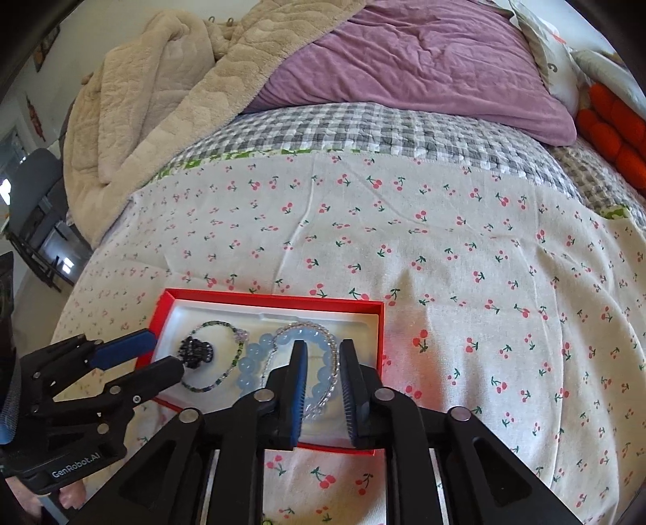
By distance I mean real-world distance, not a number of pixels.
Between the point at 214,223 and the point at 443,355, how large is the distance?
0.286m

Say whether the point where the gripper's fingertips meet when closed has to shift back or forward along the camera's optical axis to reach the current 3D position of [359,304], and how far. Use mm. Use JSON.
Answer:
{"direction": "forward", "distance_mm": 25}

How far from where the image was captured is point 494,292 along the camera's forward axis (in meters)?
0.186

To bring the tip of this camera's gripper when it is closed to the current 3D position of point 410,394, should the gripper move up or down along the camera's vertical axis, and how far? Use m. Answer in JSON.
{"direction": "down", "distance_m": 0.044}

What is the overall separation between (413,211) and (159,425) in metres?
0.342

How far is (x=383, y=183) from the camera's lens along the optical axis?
0.265m

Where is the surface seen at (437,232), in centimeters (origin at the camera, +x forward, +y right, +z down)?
(22.0, 11.0, -5.0)

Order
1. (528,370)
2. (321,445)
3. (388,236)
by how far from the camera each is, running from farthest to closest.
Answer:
(388,236) > (528,370) > (321,445)

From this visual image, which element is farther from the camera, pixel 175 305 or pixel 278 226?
pixel 278 226

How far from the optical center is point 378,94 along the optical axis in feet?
1.243

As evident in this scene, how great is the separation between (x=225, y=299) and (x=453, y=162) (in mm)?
286

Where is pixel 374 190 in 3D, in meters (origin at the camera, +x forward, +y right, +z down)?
(0.268, 0.058, -0.108)

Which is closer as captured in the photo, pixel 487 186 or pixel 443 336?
pixel 443 336

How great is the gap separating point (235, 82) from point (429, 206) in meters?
0.493

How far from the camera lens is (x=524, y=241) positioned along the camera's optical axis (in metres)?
0.197

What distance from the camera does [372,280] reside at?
0.709 ft

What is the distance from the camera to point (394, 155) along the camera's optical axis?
258 mm

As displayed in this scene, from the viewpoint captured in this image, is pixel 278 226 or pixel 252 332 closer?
pixel 252 332

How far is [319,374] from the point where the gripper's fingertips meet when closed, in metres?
0.025

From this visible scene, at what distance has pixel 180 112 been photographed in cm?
41.1

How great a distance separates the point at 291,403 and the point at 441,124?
42.1cm

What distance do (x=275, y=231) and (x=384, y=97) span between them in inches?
14.78

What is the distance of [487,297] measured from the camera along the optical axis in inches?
7.30

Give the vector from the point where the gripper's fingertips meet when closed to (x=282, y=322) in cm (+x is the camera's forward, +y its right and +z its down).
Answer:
(4.1, -3.0, -1.0)

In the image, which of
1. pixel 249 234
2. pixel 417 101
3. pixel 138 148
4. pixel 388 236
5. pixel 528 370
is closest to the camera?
pixel 528 370

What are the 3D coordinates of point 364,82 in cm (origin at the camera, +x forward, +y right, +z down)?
(37.1, 8.1, -40.1)

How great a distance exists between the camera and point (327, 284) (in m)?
0.221
